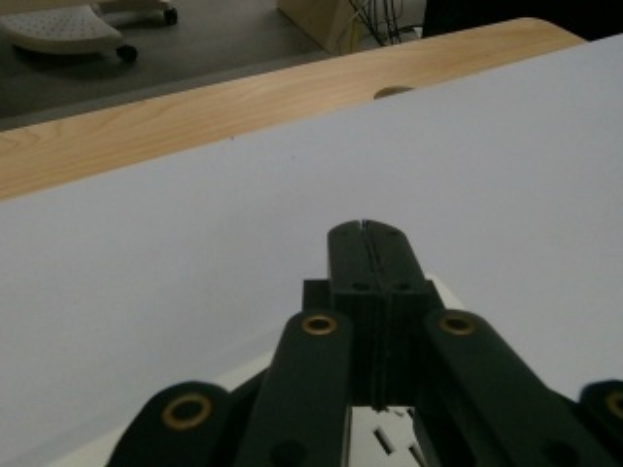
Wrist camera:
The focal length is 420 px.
Query: How far does the camera sit from the point at [168, 183]?
Result: roughly 22.8cm
Query: Tell me the distance from the viewpoint to the point at [306, 246].
Result: roughly 20.5cm
Query: If I'm looking through this camera, how far away is the point at [271, 269]?
Result: roughly 19.5cm
Query: Which one's further back, the point at [222, 88] or the point at [493, 179]?
Result: the point at [222, 88]
Query: Where along the depth axis is the point at [302, 250], counting from the camera?
Result: roughly 20.3cm
Query: Are the camera and the point at [470, 141] separated by more than 50cm?
Result: no
